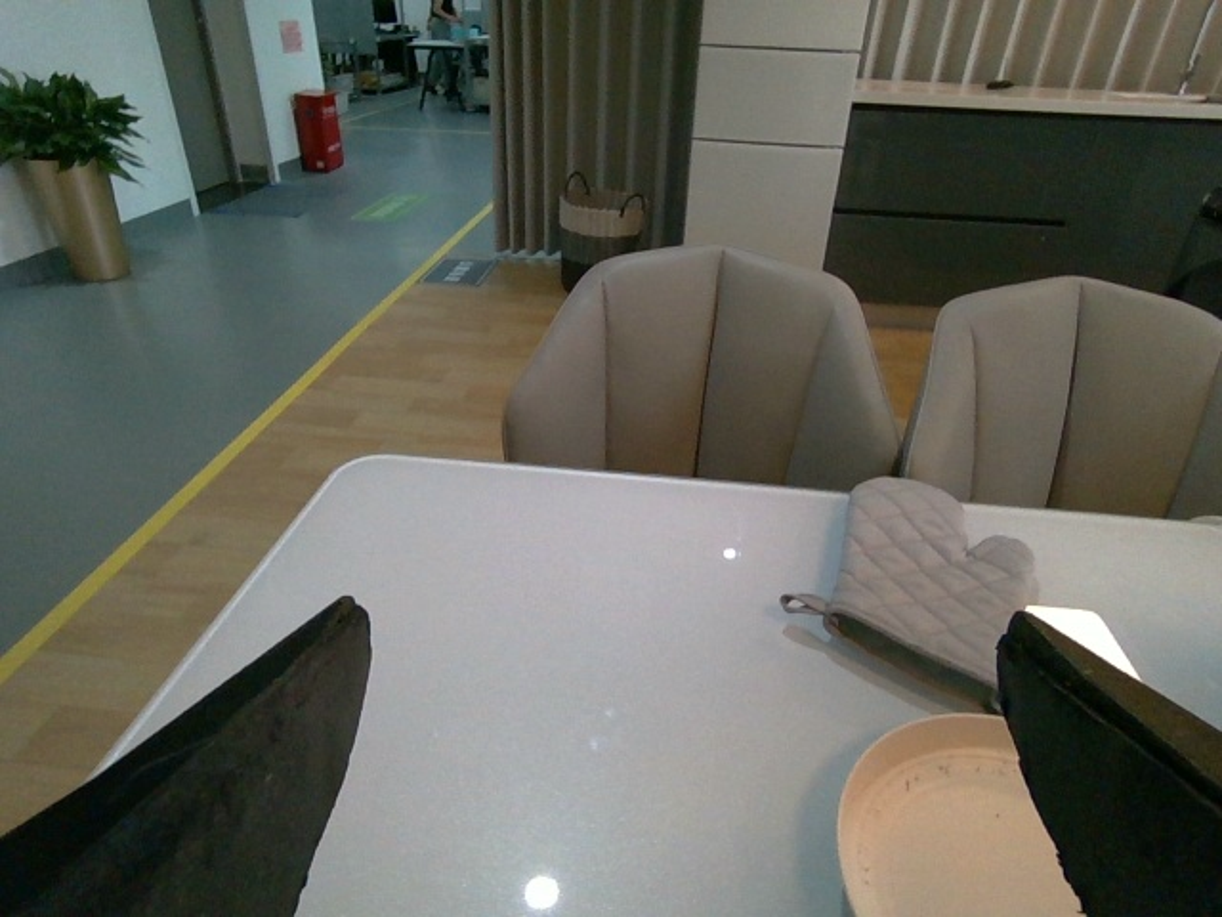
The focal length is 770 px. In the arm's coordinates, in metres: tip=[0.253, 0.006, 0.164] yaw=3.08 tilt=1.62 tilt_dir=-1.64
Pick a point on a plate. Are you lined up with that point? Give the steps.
Plate: pixel (896, 812)
Spot straight below the gripper: below the image
Error right in the image: about 0.174 m
Error up in the image: about 0.228 m
Image right, in the arm's axes = (cos(yaw), sin(yaw)) = (cos(3.08), sin(3.08)) = (-0.998, 0.062)
Image up, in the arm's axes = (-sin(yaw), cos(yaw)) = (-0.062, -0.998)
Move = error right * image right + error up * image up = 0.174 * (-0.998, 0.062) + 0.228 * (-0.062, -0.998) = (-0.188, -0.217) m
New position = tip + move = (0.253, 0.006) + (-0.188, -0.217) = (0.065, -0.211) m
Length of the move = sqrt((-0.188)^2 + (-0.217)^2) = 0.287 m
Lined up (within 0.02 m)? 0.287 >= 0.02, so no
